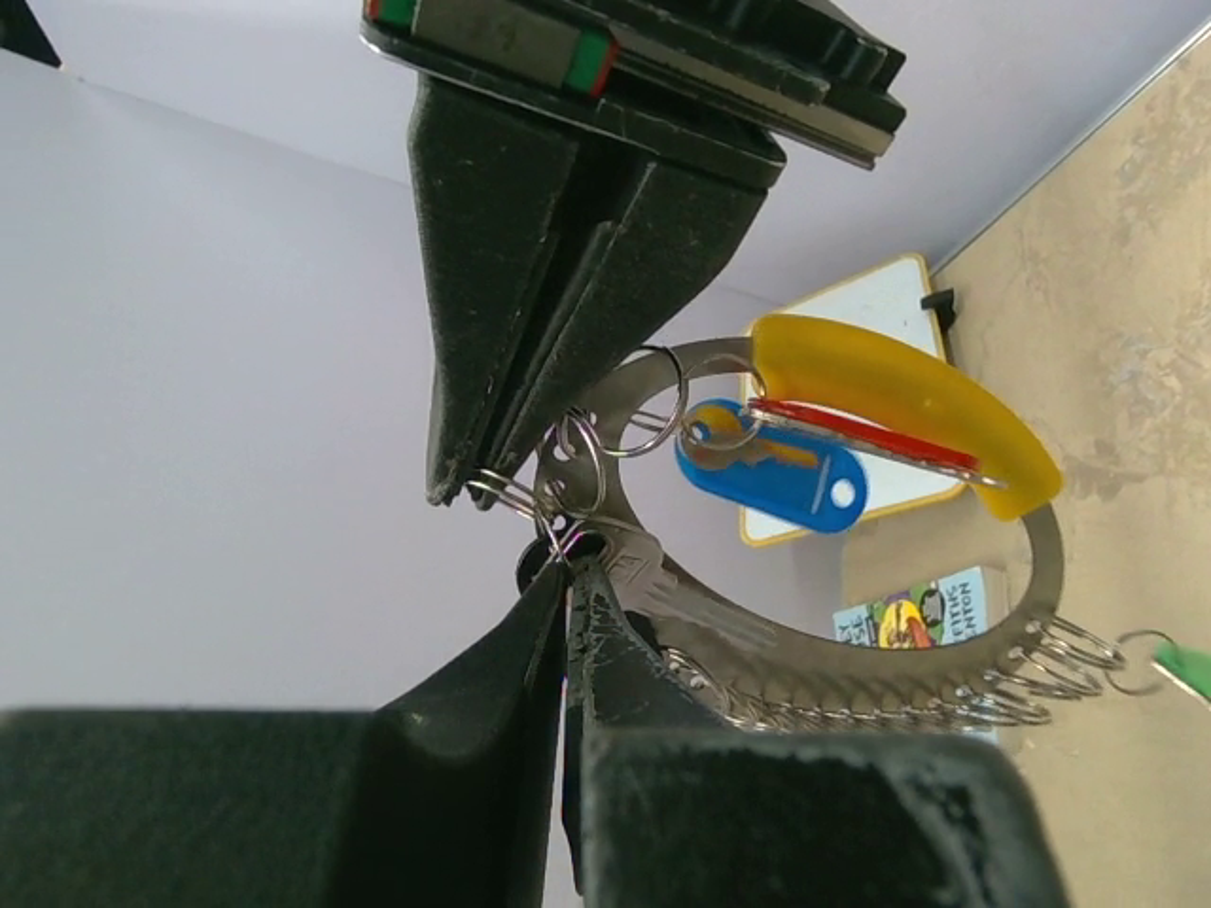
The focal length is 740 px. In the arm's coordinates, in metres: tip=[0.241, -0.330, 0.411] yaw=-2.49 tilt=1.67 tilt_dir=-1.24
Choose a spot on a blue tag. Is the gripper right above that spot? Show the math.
Blue tag: pixel (818, 492)
Going straight down, the gripper lands at: (650, 603)
Gap right in the image ≈ 0.023 m
Gap up in the image ≈ 0.024 m
Image right, in the arm's axes = (cos(yaw), sin(yaw)) = (cos(-2.49), sin(-2.49)) = (-0.795, -0.606)
Image up, in the arm's axes = (-sin(yaw), cos(yaw)) = (0.606, -0.795)
Move = gap right · image right + gap up · image up = 0.023 · (-0.795, -0.606) + 0.024 · (0.606, -0.795) = (-0.004, -0.033) m
New position = tip + move = (0.241, -0.330) + (-0.004, -0.033) = (0.237, -0.363) m
Distance to move = √((-0.004)² + (-0.033)²) = 0.033 m
Lined up (within 0.02 m)? 0.033 ≥ 0.02, so no
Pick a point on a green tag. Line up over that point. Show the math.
Green tag: pixel (1175, 663)
Going straight down, the gripper lands at: (650, 603)
Gap right in the image ≈ -0.095 m, after correcting for the viewing angle (in raw pixels, the point is right of the landing spot)
Gap up in the image ≈ 0.192 m, after correcting for the viewing angle (in raw pixels, the point is below the landing spot)
Image right, in the arm's axes = (cos(yaw), sin(yaw)) = (cos(-2.49), sin(-2.49)) = (-0.795, -0.606)
Image up, in the arm's axes = (-sin(yaw), cos(yaw)) = (0.606, -0.795)
Move = gap right · image right + gap up · image up = -0.095 · (-0.795, -0.606) + 0.192 · (0.606, -0.795) = (0.192, -0.095) m
New position = tip + move = (0.241, -0.330) + (0.192, -0.095) = (0.433, -0.425) m
Distance to move = √(0.192² + (-0.095)²) = 0.214 m
Lined up already (within 0.02 m)? 0.214 ≥ 0.02, so no
